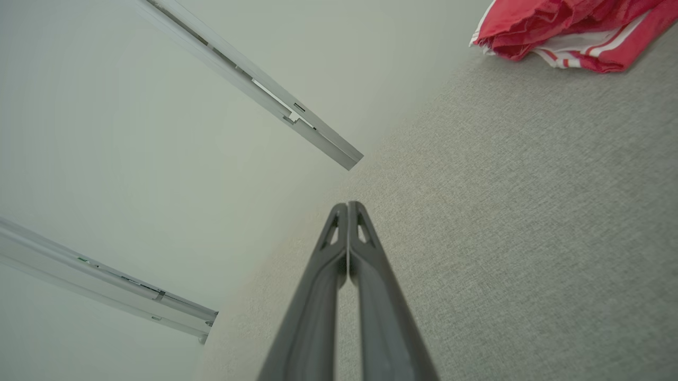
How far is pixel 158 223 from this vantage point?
968 millimetres

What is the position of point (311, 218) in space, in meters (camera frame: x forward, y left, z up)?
(0.493, 0.052, -0.055)

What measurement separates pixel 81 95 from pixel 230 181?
1.567 ft

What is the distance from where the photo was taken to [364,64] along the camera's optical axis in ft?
2.22

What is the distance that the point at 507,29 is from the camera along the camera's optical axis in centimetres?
23.7

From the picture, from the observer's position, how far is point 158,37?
646 mm

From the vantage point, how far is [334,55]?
0.67 metres

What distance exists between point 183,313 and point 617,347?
149.0cm

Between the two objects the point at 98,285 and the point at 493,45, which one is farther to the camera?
the point at 98,285

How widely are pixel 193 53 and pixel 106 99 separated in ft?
1.02

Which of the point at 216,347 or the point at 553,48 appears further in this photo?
the point at 216,347

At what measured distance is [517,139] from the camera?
8.74 inches

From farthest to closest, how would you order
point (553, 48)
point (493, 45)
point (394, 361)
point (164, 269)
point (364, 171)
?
point (164, 269) > point (364, 171) > point (493, 45) > point (553, 48) > point (394, 361)

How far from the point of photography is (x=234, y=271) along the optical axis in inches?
43.93

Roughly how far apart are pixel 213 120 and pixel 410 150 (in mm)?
642

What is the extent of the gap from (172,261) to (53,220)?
0.47 meters

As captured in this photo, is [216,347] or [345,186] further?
[216,347]

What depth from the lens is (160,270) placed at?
1107 millimetres

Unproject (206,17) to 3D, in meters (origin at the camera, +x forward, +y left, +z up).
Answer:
(0.619, 0.323, 0.419)

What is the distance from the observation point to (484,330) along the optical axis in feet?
0.54

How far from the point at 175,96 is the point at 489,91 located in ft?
2.56

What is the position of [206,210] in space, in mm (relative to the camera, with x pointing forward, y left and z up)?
(939, 477, -74)

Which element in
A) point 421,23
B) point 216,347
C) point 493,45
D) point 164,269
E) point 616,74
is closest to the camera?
point 616,74
